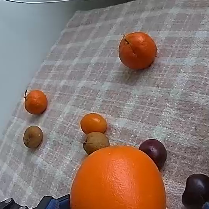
Pick the farther one: the spot at (x=31, y=176) or the spot at (x=42, y=102).
The spot at (x=42, y=102).
Pick the farther one: the spot at (x=157, y=133) or the spot at (x=84, y=111).
The spot at (x=84, y=111).
Pick the farther one: the spot at (x=172, y=165) or the spot at (x=43, y=73).
The spot at (x=43, y=73).
Depth to the spot at (x=99, y=110), please.
Close to 26.5cm.
Quick check: how far is the spot at (x=99, y=110) from the spot at (x=84, y=111)?
~2.7cm
dist the spot at (x=43, y=73) to the spot at (x=172, y=165)?
Somewhere around 31.1cm.
